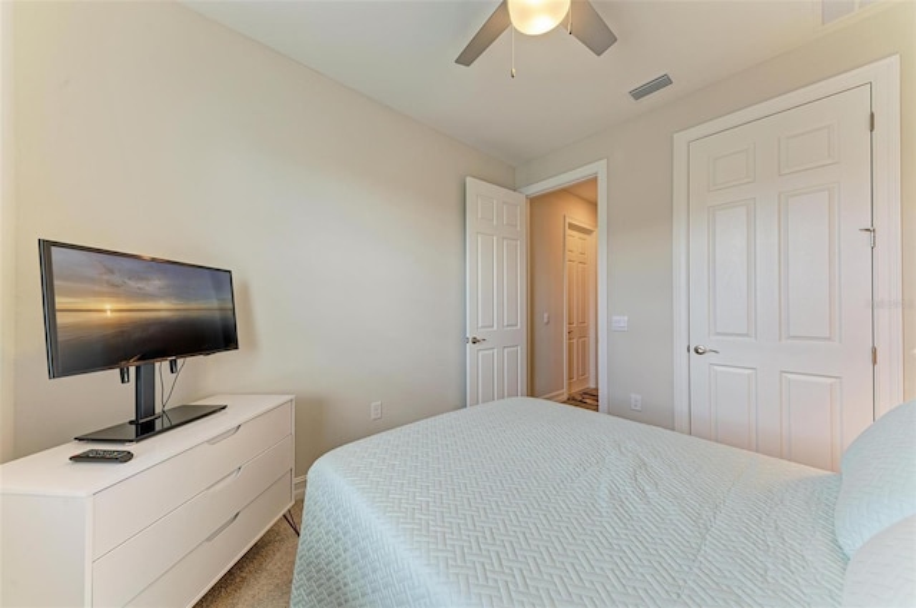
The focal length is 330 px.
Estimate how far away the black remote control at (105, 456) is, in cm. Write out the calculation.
Opposite edges: (69, 456), (132, 457)
Real size across the line of sight ~ 19.0 cm
Apparent size = sqrt((132 - 69)**2 + (457 - 456)**2) = 63 px
Distance from the camera = focal length * real size / apparent size = 330 * 19.0 / 63 = 99.5 cm
